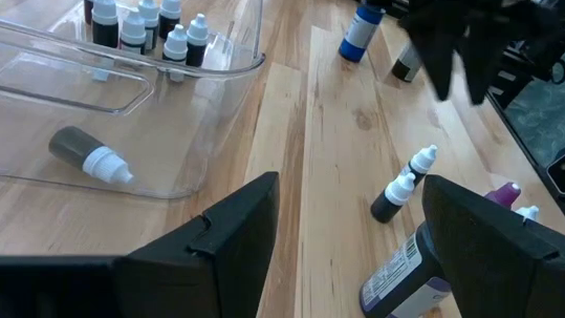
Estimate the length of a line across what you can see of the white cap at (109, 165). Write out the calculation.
True size ≈ 1.6 cm
Edges: (102, 181), (115, 155)
Apparent size = √((115 - 102)² + (181 - 155)²) = 29 px
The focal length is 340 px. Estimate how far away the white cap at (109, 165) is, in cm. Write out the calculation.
Depth = focal length × true size / apparent size = 340 × 1.6 / 29 = 18.8 cm
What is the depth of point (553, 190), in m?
0.404
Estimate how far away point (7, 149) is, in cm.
18.6
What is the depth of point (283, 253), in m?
0.215
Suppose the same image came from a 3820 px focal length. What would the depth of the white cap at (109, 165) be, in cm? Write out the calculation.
Depth = focal length × true size / apparent size = 3820 × 1.6 / 29 = 210.8 cm
